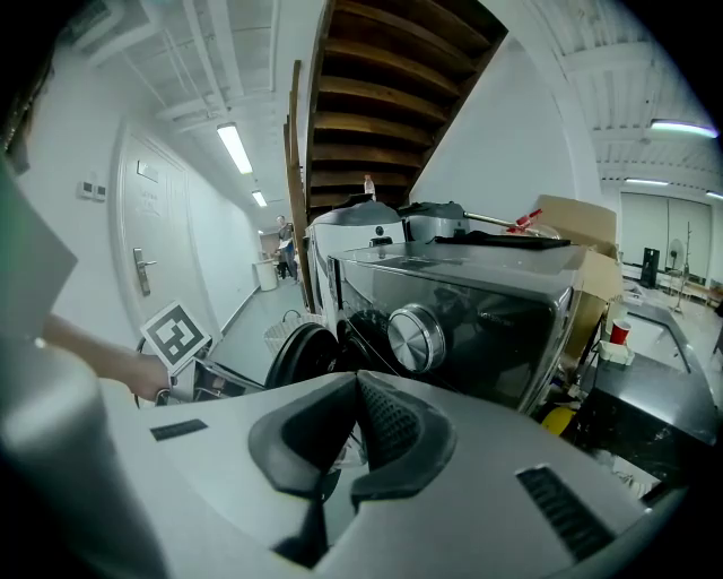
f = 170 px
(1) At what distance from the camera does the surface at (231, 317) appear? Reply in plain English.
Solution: Depth: 215.5 centimetres.
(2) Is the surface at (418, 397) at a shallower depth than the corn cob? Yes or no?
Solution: I can't spot any corn cob.
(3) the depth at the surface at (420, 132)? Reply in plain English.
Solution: Somewhere near 125.3 centimetres.
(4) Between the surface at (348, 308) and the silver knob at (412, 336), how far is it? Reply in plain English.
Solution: It's about 23.7 centimetres.
